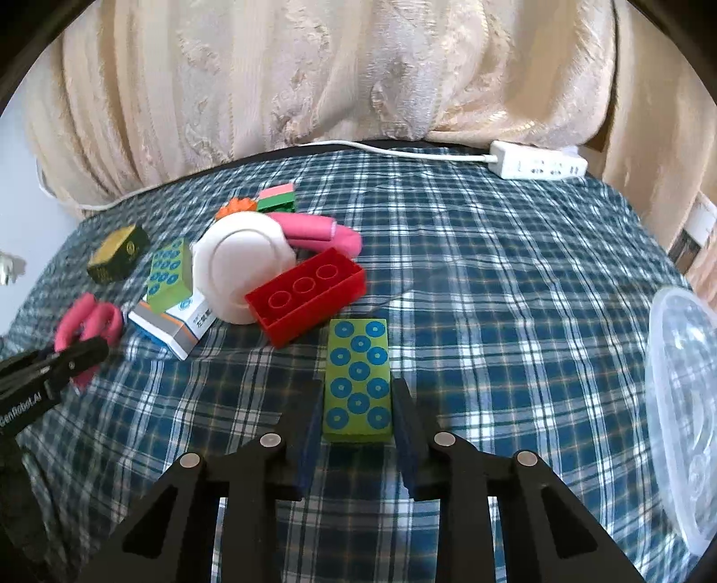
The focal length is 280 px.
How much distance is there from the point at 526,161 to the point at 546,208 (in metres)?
0.08

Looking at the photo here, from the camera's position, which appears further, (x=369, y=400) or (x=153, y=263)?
(x=153, y=263)

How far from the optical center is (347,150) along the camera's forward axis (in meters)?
0.35

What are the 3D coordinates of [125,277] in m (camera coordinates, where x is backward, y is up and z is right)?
(-0.216, 0.042, -0.255)

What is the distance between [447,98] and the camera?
0.27 metres

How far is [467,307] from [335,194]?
0.18m

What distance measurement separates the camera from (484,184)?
10.69 inches

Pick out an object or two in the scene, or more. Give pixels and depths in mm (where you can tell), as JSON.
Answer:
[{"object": "plaid cloth", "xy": [493, 278], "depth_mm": 175}, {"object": "green dotted block", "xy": [357, 381], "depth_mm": 116}, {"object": "white lid", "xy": [242, 268], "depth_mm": 147}, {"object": "pink roll", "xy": [90, 321]}, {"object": "red brick", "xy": [304, 295], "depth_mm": 146}]

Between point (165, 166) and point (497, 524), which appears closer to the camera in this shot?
point (497, 524)

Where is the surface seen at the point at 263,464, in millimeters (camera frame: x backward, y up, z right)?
(-64, -41, -26)

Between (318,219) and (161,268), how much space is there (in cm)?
11.7

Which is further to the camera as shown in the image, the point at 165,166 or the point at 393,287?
the point at 165,166

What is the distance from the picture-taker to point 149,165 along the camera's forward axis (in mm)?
372

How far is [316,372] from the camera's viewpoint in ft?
0.46

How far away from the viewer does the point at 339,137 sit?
1.205 ft

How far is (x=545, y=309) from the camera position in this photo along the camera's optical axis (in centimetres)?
15.4

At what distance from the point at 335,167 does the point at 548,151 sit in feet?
0.96

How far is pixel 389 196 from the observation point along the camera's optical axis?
25.2 centimetres
